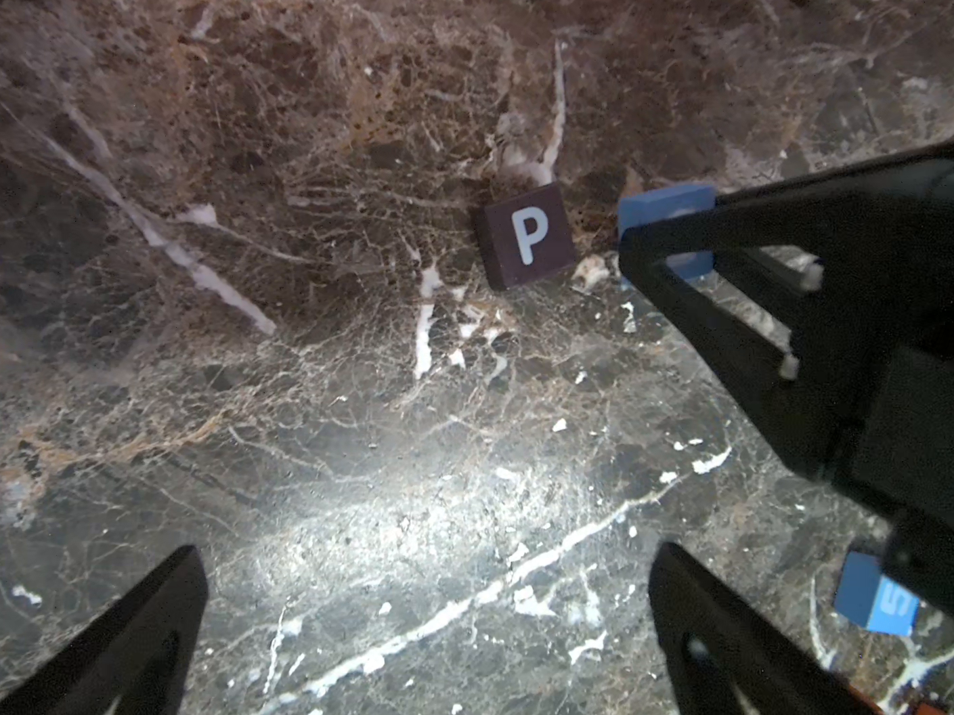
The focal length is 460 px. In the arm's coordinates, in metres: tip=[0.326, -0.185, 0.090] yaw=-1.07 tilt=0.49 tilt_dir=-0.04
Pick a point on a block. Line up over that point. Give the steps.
Block: at (872, 600)
Spot straight below the gripper: (372, 448)
Offset right in the image ≈ 0.240 m
Offset up in the image ≈ -0.087 m
Image right, in the arm's axes = (cos(yaw), sin(yaw)) = (cos(-1.07), sin(-1.07)) = (0.480, -0.877)
Image up, in the arm's axes = (-sin(yaw), cos(yaw)) = (0.877, 0.480)
Move = offset right × image right + offset up × image up = 0.240 × (0.480, -0.877) + (-0.087) × (0.877, 0.480) = (0.039, -0.252) m
New position = tip + move = (0.326, -0.185) + (0.039, -0.252) = (0.365, -0.437) m
Length of the move = √(0.039² + (-0.252)²) = 0.255 m
Already lined up (within 0.02 m)? 0.255 ≥ 0.02, so no
